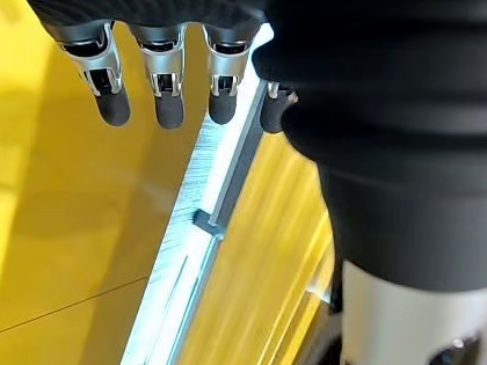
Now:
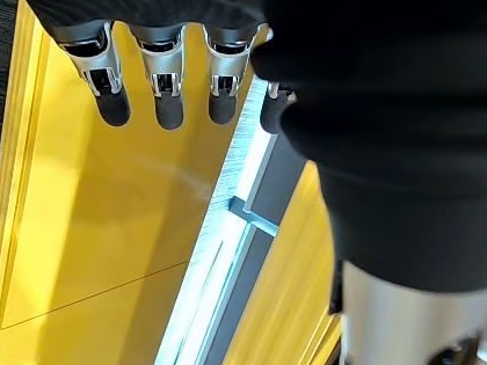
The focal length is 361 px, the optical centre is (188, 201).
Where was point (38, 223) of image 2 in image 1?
out of view
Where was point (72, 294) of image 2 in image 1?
[17, 315]
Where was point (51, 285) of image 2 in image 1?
out of view
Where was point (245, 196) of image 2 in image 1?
[210, 209]
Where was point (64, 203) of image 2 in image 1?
[4, 213]
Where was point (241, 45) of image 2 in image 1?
on the gripper
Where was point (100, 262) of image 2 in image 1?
[48, 279]
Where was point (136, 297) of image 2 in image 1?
[90, 316]
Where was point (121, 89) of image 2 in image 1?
on the gripper
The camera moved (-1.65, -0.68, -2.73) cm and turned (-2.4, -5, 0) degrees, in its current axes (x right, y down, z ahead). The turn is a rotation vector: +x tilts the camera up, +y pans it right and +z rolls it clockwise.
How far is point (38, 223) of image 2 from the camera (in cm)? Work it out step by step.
In image 1: out of view, so can't triangulate
Depth: about 46.1 cm
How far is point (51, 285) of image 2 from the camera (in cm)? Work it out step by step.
In image 1: out of view, so can't triangulate
Depth: about 52.6 cm
